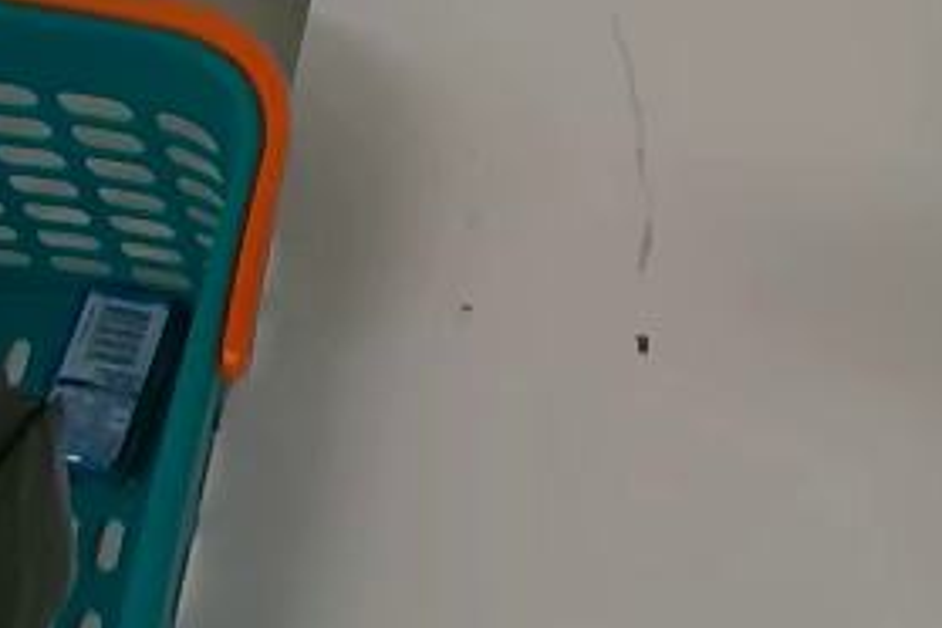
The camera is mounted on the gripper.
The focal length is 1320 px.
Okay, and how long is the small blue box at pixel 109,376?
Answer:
70 mm
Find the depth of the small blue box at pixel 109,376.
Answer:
528 mm
